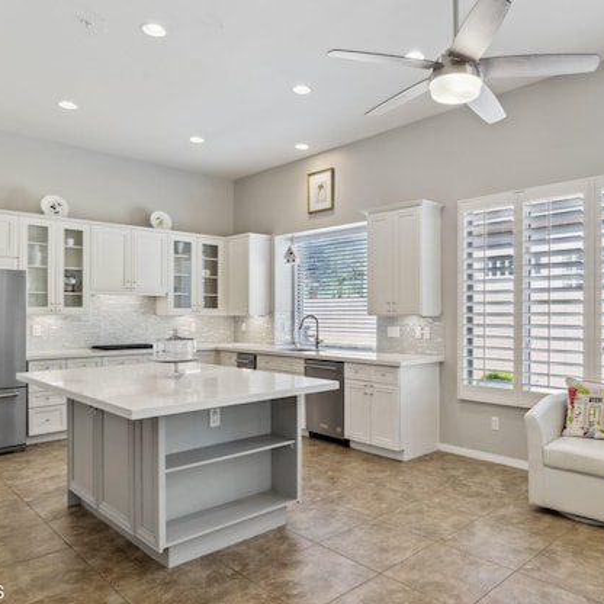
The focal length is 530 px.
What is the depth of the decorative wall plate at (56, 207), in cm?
566.8
